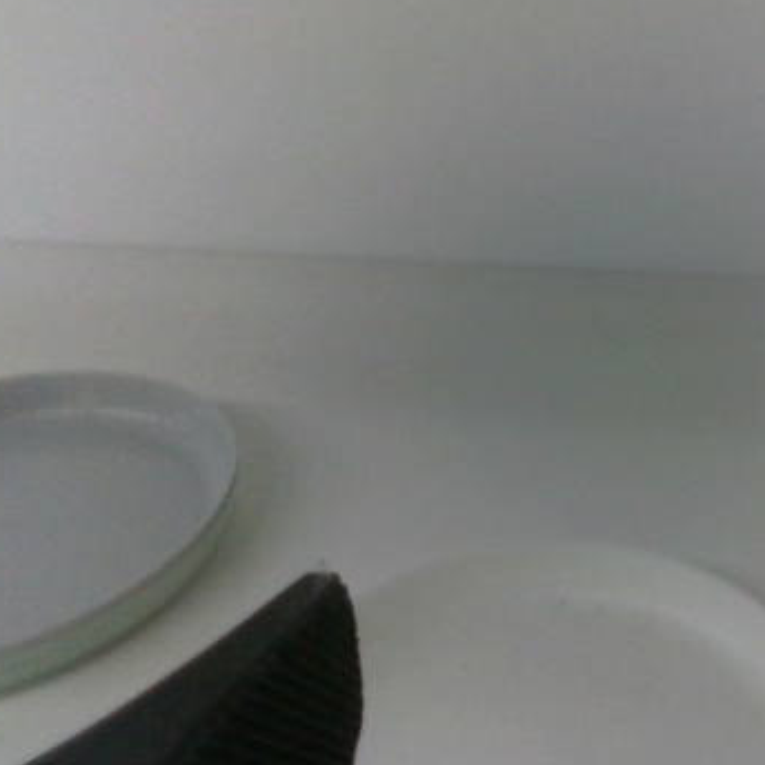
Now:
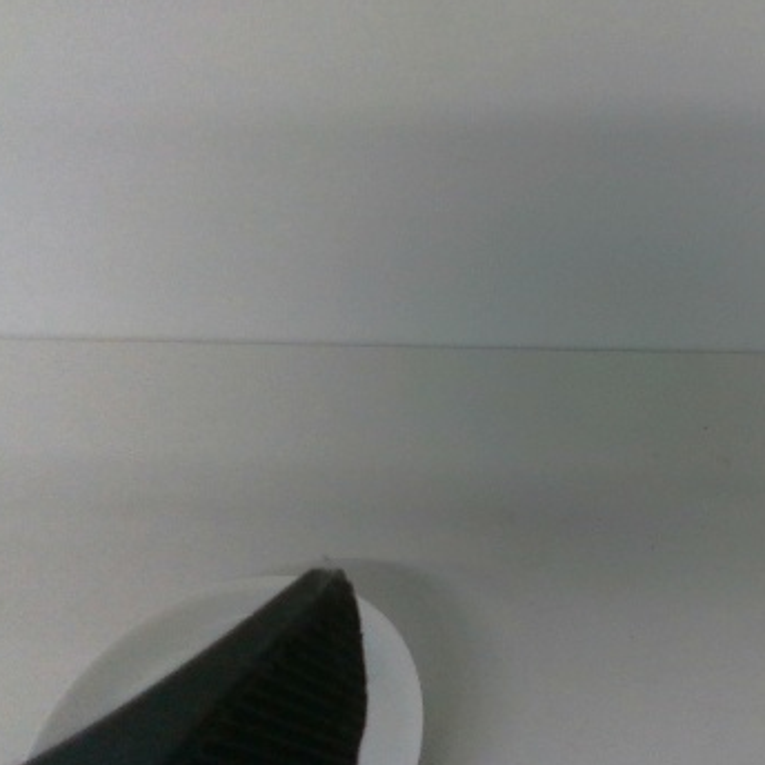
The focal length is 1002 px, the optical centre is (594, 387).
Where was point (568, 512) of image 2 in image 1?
[454, 359]
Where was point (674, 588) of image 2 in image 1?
[562, 413]
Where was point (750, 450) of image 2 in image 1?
[656, 327]
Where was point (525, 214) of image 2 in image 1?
[438, 76]
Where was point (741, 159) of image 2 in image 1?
[655, 17]
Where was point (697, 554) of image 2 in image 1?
[590, 392]
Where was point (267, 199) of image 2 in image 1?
[176, 46]
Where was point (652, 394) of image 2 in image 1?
[558, 289]
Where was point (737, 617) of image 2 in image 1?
[628, 435]
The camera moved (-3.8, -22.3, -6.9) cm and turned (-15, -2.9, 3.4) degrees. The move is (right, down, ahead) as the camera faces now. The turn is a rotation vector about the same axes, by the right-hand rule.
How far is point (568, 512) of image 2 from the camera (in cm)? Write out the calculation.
In image 1: (454, 359)
Lens distortion: small
Without the rotation = (454, 359) rotated by (15, 2.9, -3.4) degrees = (491, 97)
Parallax in y = 97 - 512 = -415 px
Pixels from centre = 97 - 387 = -290 px
Depth = (focal length · move down - pixels from centre · move ahead) / parallax = (1002 · (-22.3) - (-290) · (-6.9)) / (-415) = (-22344.6 - 2001) / (-415) = -24345.6 / (-415) = 58.7 cm
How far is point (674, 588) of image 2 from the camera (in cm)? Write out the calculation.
In image 1: (562, 413)
Lens distortion: small
Without the rotation = (562, 413) rotated by (15, 2.9, -3.4) degrees = (606, 147)
Parallax in y = 147 - 588 = -441 px
Pixels from centre = 147 - 387 = -240 px
Depth = (focal length · move down - pixels from centre · move ahead) / parallax = (1002 · (-22.3) - (-240) · (-6.9)) / (-441) = (-22344.6 - 1656) / (-441) = -24000.6 / (-441) = 54.4 cm
